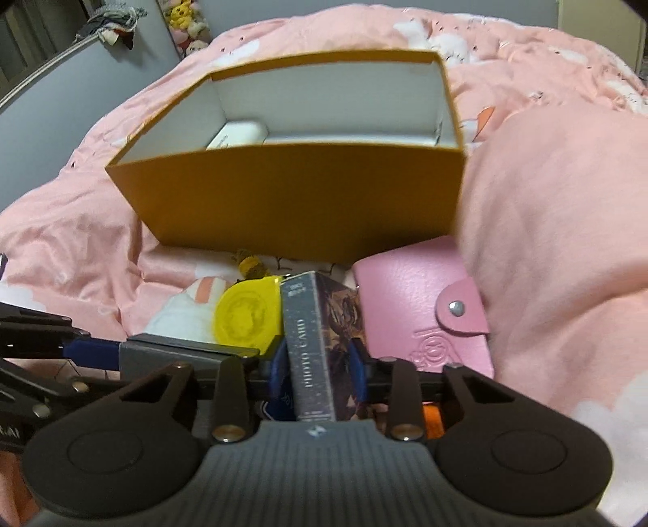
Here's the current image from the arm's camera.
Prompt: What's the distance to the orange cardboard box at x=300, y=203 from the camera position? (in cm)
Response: 21.1 centimetres

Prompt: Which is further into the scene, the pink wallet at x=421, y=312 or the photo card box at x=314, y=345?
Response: the pink wallet

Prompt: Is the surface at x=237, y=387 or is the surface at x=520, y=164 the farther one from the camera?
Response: the surface at x=520, y=164

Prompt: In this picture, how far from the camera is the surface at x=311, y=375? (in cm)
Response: 12.9 centimetres

